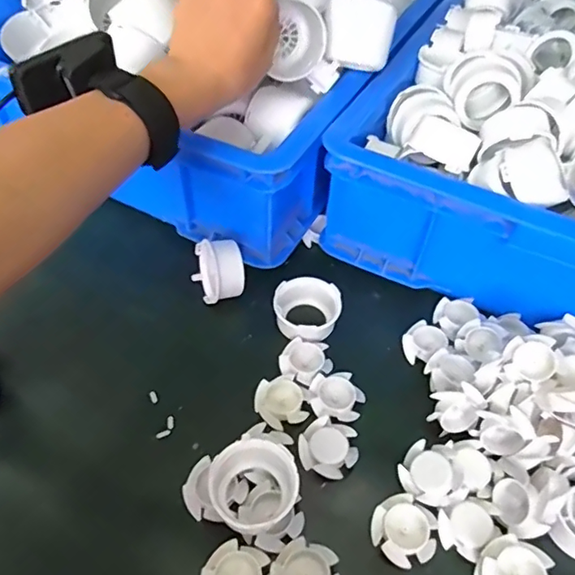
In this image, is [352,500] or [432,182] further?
[432,182]

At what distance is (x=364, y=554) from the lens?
0.324m

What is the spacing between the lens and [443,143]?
1.297ft

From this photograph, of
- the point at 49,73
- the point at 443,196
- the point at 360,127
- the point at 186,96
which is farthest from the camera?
the point at 360,127

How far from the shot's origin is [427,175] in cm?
38.9

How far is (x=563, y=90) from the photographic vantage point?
39.7 centimetres

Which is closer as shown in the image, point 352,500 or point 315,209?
point 352,500

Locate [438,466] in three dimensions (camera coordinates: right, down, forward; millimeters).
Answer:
(101, 119, 341)

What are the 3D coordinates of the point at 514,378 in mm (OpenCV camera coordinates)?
(164, 66, 370)

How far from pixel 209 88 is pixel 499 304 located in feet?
0.946

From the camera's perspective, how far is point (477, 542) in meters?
0.319

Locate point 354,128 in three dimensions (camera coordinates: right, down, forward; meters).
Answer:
(0.054, -0.129, 0.417)

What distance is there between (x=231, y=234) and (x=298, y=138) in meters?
0.113

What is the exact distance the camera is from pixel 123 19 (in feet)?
1.346

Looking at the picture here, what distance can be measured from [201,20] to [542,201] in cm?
26.7

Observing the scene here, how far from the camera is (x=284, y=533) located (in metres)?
0.324

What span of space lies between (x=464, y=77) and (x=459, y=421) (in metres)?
0.271

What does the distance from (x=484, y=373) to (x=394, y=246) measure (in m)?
0.128

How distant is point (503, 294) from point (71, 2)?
20.36 inches

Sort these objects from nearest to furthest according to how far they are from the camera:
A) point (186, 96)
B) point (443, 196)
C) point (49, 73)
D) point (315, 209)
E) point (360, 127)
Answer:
point (49, 73)
point (186, 96)
point (443, 196)
point (360, 127)
point (315, 209)

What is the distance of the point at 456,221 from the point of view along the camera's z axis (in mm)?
381

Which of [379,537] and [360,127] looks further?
[360,127]

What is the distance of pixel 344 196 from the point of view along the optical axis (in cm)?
42.6
